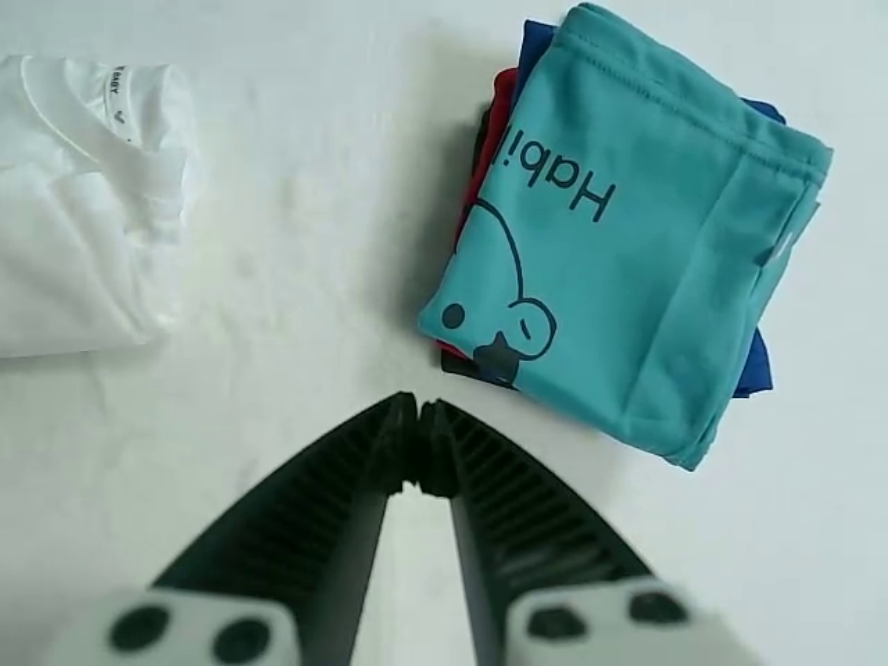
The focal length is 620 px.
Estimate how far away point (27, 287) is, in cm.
28.4
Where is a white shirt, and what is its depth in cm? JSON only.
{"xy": [77, 208], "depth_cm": 29.4}
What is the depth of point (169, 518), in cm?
28.4
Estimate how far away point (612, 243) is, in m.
0.29
